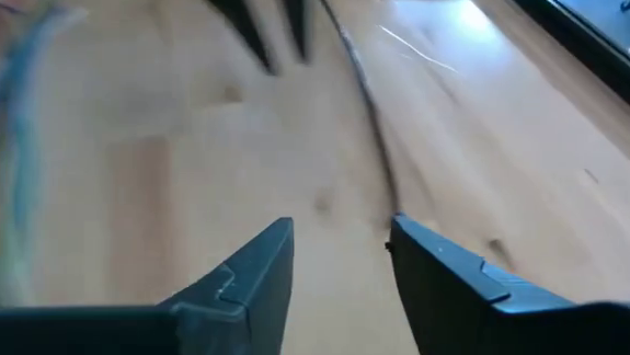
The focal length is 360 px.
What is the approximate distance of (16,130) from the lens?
20.0 cm

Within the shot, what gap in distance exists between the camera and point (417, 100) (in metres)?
0.27

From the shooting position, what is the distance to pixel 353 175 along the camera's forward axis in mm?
218

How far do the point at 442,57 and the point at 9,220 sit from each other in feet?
1.05

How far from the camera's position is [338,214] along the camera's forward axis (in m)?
0.20

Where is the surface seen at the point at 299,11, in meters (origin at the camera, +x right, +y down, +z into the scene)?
(-0.008, -0.084, 0.178)

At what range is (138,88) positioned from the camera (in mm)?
234

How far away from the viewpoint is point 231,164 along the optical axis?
0.685ft

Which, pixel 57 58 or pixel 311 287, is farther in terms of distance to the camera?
pixel 57 58

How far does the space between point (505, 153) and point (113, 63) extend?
282mm

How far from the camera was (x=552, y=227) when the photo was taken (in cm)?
21.7

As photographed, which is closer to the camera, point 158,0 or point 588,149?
point 588,149

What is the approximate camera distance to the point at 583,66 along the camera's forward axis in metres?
0.33

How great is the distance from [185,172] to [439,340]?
165 mm

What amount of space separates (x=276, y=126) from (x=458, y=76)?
0.17m

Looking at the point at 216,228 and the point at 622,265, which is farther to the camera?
the point at 622,265

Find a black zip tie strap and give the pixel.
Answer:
[374, 118]

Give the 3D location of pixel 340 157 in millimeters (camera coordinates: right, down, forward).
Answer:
(16, -13, 224)
